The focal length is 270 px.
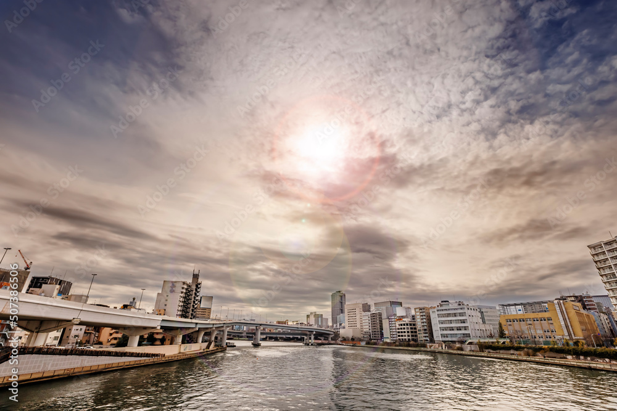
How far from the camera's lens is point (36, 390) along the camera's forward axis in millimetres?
30625

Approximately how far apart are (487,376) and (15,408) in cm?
6522

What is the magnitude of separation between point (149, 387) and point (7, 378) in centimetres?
1481

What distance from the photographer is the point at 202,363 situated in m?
64.1

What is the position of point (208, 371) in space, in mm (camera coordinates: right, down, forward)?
(-19338, 32012, 51438)

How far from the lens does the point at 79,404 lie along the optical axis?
2631 cm

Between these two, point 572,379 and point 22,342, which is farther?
point 22,342

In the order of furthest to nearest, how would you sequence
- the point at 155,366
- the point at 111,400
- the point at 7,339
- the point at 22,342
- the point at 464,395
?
the point at 22,342, the point at 155,366, the point at 7,339, the point at 464,395, the point at 111,400

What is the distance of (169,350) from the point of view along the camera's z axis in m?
67.9

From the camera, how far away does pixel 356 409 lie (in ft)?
92.7

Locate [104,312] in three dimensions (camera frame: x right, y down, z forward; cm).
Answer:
(-3799, 2000, 4969)

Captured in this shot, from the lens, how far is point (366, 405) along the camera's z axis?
29.8 metres

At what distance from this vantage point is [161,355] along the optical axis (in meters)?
62.3

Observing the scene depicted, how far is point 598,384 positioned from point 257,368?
5699cm

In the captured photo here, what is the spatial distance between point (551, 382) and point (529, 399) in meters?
16.1

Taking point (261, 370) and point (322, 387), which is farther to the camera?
point (261, 370)

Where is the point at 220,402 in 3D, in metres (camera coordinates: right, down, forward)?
(-9.68, 21.75, 29.38)

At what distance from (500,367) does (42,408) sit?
259ft

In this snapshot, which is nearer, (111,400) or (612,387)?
(111,400)

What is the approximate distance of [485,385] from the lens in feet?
132

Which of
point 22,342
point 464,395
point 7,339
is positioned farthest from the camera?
point 22,342

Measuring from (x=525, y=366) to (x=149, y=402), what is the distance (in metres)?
76.2

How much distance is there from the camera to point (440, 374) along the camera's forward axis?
51.0m
